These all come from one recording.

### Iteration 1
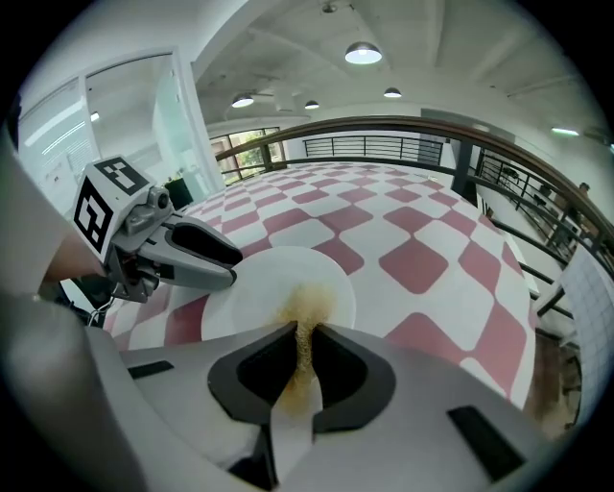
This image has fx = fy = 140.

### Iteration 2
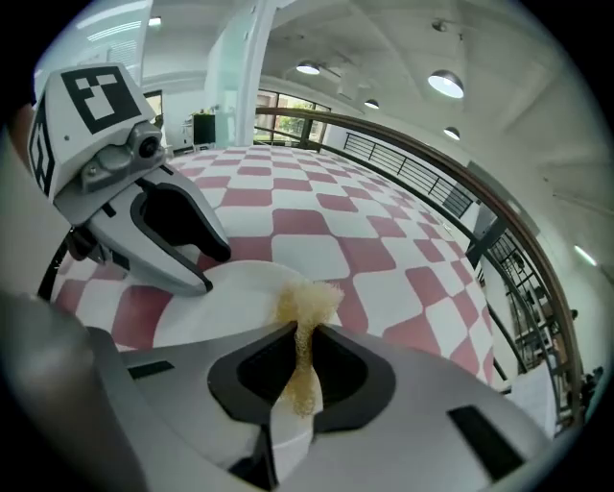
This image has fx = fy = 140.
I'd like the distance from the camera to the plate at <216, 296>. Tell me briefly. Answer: Its depth is about 11.3 centimeters.
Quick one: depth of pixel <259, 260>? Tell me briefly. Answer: That's 13.9 centimeters.
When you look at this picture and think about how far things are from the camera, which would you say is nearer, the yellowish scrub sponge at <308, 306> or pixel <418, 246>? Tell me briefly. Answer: Going with the yellowish scrub sponge at <308, 306>.
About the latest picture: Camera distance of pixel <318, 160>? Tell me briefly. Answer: That's 50.2 centimeters.
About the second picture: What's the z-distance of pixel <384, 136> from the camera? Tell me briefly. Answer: 57.8 centimeters from the camera.
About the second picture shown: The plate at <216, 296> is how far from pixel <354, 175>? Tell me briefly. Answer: 53.3 centimeters or so.
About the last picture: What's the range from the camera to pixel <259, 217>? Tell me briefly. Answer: It's about 20.4 centimeters away.
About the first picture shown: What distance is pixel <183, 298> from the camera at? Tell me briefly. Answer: Around 15.7 centimeters.
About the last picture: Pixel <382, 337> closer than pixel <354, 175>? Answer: Yes
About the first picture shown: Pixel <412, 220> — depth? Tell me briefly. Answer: That's 21.1 centimeters.
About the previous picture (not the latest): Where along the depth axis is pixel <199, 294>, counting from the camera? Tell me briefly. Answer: I'd estimate 15.9 centimeters.
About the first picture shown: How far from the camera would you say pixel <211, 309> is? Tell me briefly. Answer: It's 13.1 centimeters away.
